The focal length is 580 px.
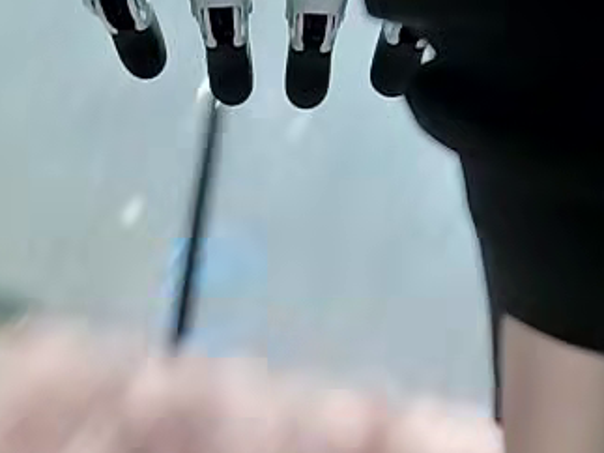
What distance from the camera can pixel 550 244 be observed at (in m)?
0.070

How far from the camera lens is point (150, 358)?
17.8 cm

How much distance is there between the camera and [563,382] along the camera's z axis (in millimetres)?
80

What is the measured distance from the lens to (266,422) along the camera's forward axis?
0.580 ft

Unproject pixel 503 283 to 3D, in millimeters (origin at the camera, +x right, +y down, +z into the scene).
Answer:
(27, 8, 81)

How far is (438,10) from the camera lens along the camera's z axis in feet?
0.206

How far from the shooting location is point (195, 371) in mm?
179

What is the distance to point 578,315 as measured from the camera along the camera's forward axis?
0.072m

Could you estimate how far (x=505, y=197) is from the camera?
7.0cm

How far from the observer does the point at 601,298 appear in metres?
0.070
